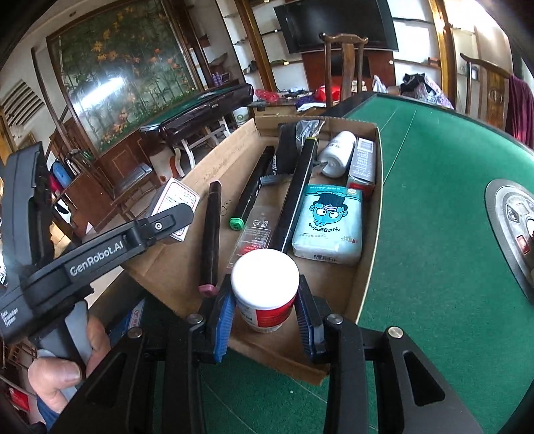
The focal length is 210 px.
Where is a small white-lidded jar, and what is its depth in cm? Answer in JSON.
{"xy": [265, 289], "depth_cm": 9.4}
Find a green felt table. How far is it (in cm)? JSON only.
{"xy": [434, 234], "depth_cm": 14.6}
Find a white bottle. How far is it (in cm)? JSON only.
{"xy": [339, 152], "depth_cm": 19.9}
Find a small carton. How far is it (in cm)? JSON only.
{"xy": [362, 167], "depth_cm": 18.7}
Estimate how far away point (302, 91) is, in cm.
211.3
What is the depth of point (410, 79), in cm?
106.4
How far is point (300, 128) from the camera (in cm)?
23.7
